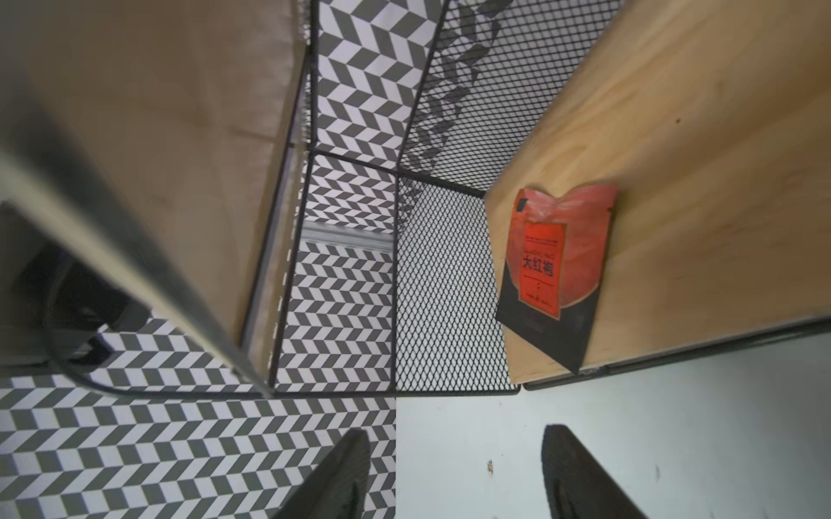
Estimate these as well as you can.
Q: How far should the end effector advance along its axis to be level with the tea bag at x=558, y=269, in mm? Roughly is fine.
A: 93
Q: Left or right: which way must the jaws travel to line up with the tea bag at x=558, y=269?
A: right
